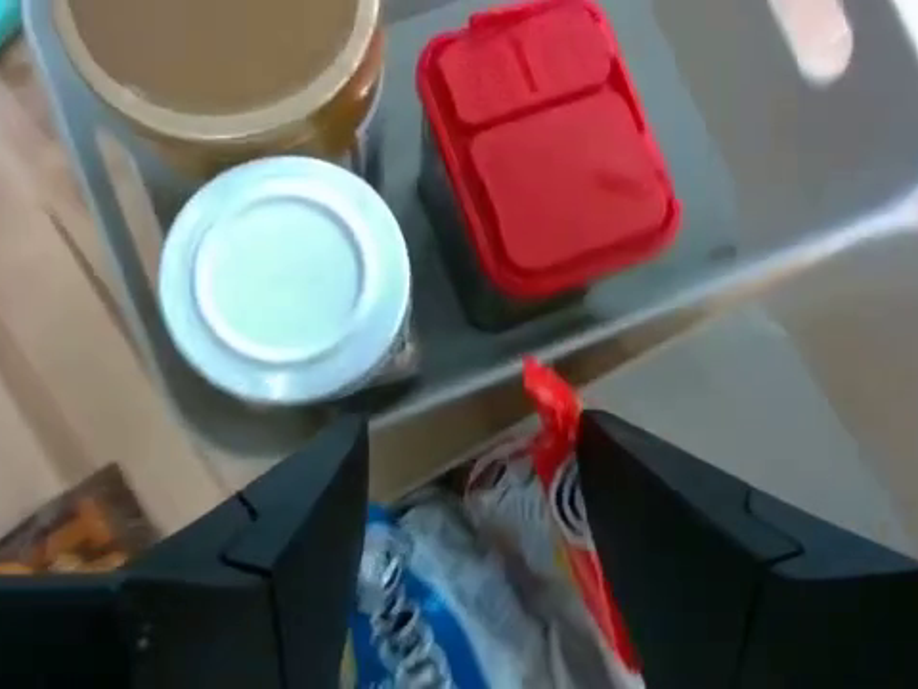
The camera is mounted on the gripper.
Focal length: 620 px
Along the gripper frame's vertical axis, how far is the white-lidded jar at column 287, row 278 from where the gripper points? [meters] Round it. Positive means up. 0.03
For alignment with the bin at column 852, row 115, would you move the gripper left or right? right
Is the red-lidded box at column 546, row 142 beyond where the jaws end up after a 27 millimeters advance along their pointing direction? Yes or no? yes
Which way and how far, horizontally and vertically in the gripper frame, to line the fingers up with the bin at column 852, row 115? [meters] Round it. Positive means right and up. [0.10, 0.05]
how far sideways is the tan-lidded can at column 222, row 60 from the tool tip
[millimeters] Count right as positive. -46
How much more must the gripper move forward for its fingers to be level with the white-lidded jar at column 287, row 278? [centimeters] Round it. 1
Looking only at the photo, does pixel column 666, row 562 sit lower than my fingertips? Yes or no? yes
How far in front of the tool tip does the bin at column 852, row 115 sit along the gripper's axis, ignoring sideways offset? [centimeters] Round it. 8
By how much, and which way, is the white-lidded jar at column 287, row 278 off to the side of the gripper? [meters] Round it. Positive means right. -0.03
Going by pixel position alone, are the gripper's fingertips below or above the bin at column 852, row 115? below
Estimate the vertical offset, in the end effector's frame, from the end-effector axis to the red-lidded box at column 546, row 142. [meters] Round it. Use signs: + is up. 0.05
